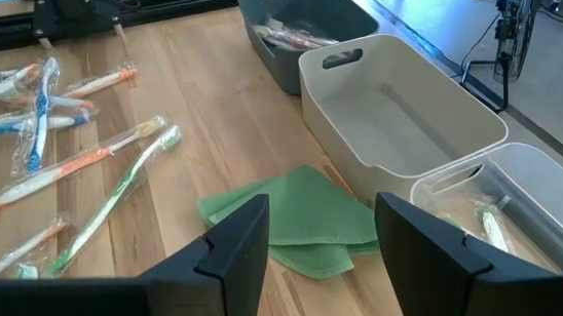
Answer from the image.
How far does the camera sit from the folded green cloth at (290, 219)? Approximately 31.3 cm
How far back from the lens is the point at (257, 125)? Approximately 41.0 cm
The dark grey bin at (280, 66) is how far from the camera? Approximately 40.4 cm
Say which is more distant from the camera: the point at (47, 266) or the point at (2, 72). The point at (2, 72)
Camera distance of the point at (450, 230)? Approximately 7.5 cm
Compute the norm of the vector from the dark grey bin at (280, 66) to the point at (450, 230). Approximately 35.6 cm
